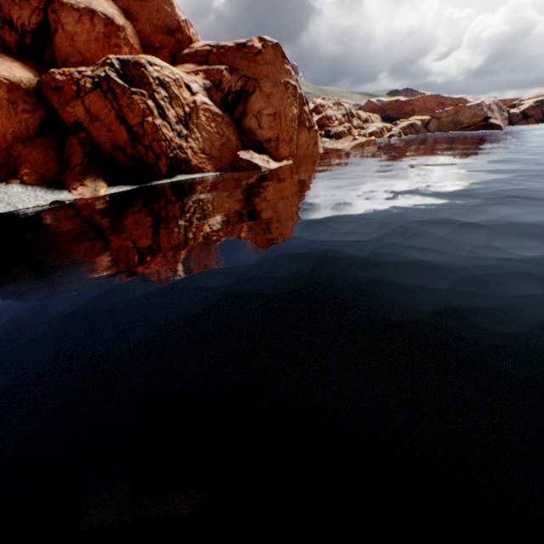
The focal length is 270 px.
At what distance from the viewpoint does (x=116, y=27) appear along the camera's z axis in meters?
39.3

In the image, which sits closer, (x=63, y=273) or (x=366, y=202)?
(x=63, y=273)

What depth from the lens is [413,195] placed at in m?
23.8

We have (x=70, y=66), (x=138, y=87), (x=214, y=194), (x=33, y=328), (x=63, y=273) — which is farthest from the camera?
(x=70, y=66)

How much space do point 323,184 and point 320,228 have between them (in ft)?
45.8

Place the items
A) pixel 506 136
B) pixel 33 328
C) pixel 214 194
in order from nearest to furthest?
1. pixel 33 328
2. pixel 214 194
3. pixel 506 136

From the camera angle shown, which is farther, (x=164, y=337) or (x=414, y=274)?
(x=414, y=274)

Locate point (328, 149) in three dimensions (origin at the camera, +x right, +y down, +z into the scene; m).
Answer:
(13.56, -29.46, 65.25)

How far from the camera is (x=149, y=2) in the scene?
4372 centimetres

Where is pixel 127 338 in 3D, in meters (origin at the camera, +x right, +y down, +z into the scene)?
(-5.14, 2.38, 9.70)

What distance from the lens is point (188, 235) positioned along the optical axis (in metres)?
18.7

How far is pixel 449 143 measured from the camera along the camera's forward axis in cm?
5897

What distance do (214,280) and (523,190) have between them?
1051 inches

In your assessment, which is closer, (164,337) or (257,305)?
(164,337)

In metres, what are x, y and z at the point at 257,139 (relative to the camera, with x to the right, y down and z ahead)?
(-2.65, -23.57, 48.50)

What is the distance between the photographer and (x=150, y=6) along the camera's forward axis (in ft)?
144

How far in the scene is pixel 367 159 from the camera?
45.4 m

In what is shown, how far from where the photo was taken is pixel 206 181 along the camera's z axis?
37.1 m

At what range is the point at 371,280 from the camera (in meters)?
12.0

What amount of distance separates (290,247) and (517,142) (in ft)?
210

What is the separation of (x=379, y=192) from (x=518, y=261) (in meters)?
14.8

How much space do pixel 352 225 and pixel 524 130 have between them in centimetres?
9321

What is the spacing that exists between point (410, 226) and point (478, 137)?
70955 millimetres
